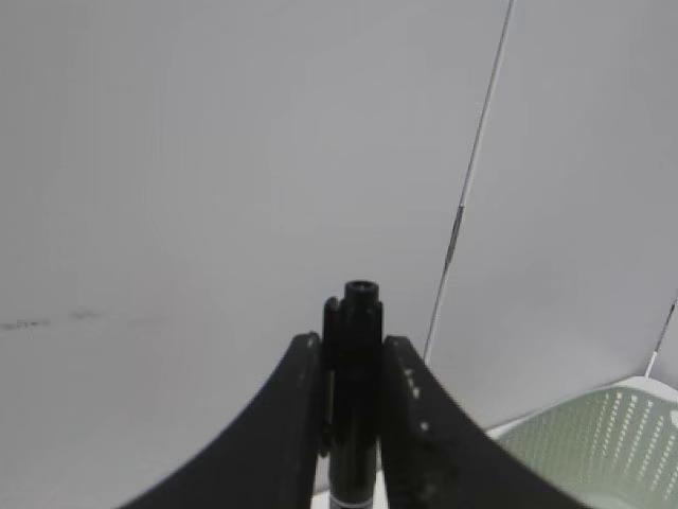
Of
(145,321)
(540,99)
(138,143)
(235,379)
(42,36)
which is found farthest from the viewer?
(540,99)

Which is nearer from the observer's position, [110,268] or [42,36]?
[42,36]

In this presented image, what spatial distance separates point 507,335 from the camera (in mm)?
469

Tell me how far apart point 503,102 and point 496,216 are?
8.8 centimetres

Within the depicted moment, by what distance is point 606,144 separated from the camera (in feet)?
1.474

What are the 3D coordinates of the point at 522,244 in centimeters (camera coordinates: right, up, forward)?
(15.3, -0.7, 43.5)

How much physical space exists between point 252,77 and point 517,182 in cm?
23.3

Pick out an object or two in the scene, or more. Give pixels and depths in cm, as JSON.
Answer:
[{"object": "slim black pen", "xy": [352, 351], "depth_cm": 10.6}]

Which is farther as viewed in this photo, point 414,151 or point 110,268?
point 414,151

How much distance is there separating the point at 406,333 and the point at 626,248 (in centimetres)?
28.5

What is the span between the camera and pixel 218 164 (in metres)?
0.266

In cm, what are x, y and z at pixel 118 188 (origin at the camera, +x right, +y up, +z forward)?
(-10.2, 2.2, 24.3)

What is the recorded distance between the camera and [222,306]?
295 millimetres

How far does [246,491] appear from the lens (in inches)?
2.49

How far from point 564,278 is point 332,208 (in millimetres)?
282

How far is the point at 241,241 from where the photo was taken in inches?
11.31

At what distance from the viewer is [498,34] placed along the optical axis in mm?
340

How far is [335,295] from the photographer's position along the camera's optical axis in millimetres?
338
